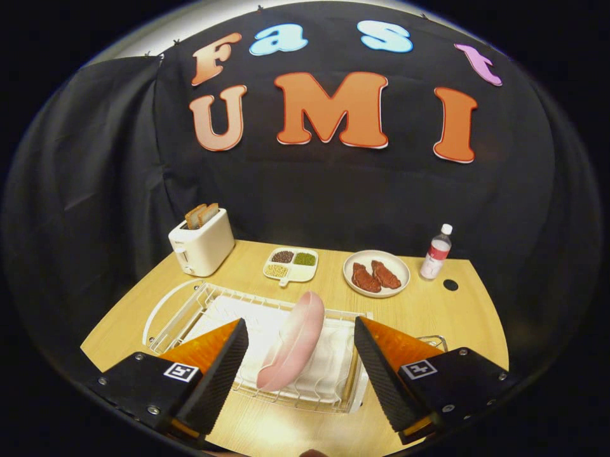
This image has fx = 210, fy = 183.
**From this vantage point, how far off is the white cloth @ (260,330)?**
approximately 37.0 centimetres

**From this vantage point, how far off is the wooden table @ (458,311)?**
approximately 38.1 centimetres

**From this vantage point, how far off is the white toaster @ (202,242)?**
approximately 48.0 centimetres

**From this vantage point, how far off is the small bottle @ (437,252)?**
approximately 45.6 centimetres

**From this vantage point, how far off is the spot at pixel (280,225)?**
approximately 76.3 centimetres

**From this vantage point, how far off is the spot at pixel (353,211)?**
approximately 65.8 centimetres

